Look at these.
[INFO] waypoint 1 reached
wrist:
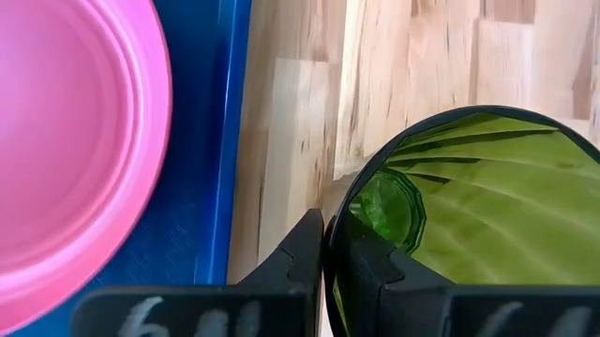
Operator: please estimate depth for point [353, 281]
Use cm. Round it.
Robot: 8
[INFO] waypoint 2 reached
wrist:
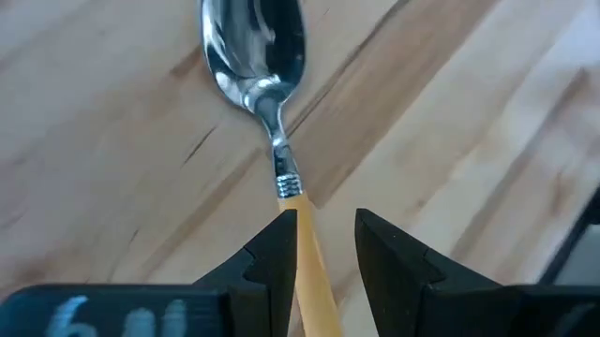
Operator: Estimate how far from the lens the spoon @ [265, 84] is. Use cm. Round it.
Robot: 12
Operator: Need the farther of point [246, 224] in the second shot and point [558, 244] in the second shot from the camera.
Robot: point [558, 244] in the second shot
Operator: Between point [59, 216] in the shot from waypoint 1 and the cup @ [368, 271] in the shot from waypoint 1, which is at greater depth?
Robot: point [59, 216] in the shot from waypoint 1
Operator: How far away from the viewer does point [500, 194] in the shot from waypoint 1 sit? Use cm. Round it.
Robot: 12
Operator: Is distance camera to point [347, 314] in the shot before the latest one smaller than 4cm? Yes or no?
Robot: No
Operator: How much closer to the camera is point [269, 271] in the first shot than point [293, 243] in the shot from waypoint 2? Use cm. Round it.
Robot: 2
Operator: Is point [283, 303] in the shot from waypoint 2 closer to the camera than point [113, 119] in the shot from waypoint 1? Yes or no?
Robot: Yes
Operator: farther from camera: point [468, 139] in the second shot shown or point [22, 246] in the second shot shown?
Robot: point [468, 139] in the second shot shown
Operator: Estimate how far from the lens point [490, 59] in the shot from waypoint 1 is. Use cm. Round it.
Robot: 21
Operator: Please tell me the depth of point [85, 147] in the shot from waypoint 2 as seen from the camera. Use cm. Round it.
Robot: 11
